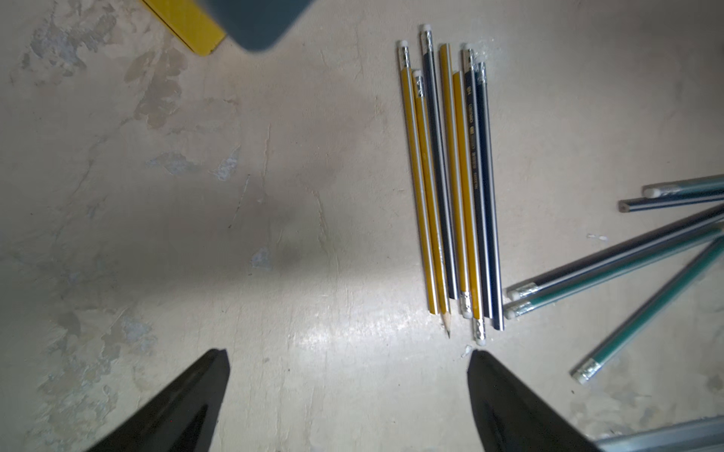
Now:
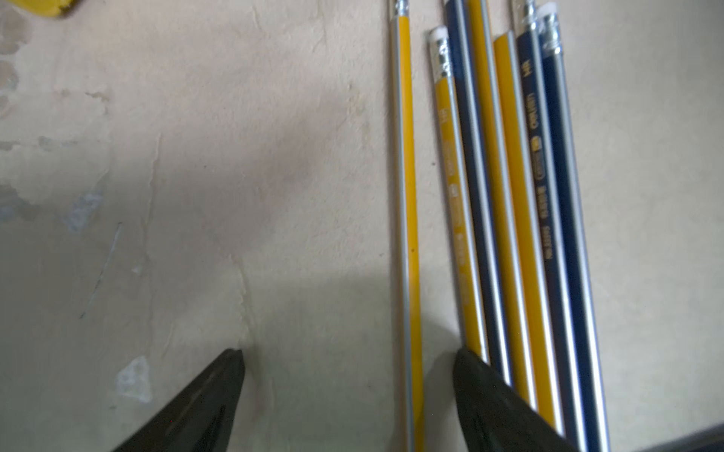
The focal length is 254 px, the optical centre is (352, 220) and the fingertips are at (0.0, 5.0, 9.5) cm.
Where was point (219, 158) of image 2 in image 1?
[304, 138]
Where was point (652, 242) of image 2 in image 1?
[528, 181]
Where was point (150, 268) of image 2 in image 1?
[267, 199]
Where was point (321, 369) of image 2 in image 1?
[362, 249]
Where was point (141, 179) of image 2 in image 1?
[259, 150]
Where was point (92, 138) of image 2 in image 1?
[229, 127]
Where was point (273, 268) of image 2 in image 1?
[336, 198]
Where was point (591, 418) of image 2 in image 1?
[493, 275]
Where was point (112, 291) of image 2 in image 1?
[246, 212]
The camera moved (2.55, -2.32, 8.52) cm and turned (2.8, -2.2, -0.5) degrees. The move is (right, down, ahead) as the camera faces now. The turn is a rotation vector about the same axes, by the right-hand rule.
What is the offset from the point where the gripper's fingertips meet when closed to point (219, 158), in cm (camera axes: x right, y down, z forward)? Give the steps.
Same point in image 1: (304, 138)
Lens distortion: small
Without the rotation = (304, 138) rotated by (-2.8, 2.2, 0.5) degrees = (315, 152)
Shift in x = 315 - 219 = 96 px
Pixels from centre = 315 - 352 = -37 px
Depth = (focal length · move right - pixels from centre · move ahead) / shift = (254 · 2.55 - (-37) · 8.52) / 96 = (647.7 - (-315.24)) / 96 = 962.94 / 96 = 10.0 cm
Right of the camera = (x - centre x) · depth / focal length = (219 - 352) · 10.0 / 254 = -5.2 cm
Down from the camera = (y - centre y) · depth / focal length = (158 - 220) · 10.0 / 254 = -2.4 cm
From the fingertips = (right, down, depth) - fingertips = (-5.2, -2.4, 10.0) - (0.0, 5.0, 9.5) = (-5.2, -7.4, 0.5) cm
Between the fingers? no
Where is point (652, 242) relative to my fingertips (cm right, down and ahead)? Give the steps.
Same point in image 1: (528, 181)
Lens distortion: small
Without the rotation = (528, 181) rotated by (-2.8, 2.2, 0.5) degrees = (542, 194)
Shift in x = 542 - 652 = -110 px
Pixels from centre = 542 - 352 = 190 px
Depth = (focal length · move right - pixels from centre · move ahead) / shift = (254 · 2.55 - 190 · 8.52) / (-110) = (647.7 - 1618.8) / (-110) = -971.1 / (-110) = 8.8 cm
Right of the camera = (x - centre x) · depth / focal length = (652 - 352) · 8.8 / 254 = 10.4 cm
Down from the camera = (y - centre y) · depth / focal length = (242 - 220) · 8.8 / 254 = 0.8 cm
From the fingertips = (right, down, depth) - fingertips = (10.4, 0.8, 8.8) - (0.0, 5.0, 9.5) = (10.4, -4.2, -0.7) cm
Between the fingers? no
